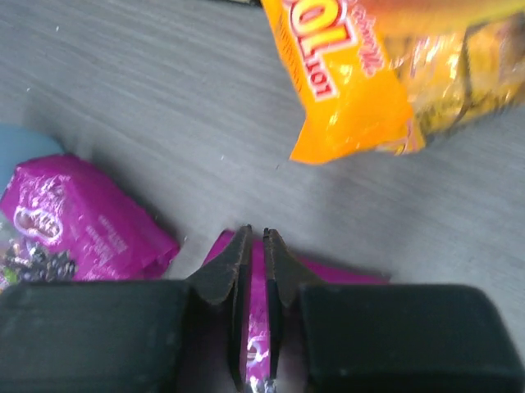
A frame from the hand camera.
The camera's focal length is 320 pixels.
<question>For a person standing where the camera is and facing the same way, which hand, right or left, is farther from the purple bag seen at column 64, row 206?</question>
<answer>right</answer>
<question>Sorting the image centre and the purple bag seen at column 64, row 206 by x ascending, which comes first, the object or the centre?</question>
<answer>the object</answer>
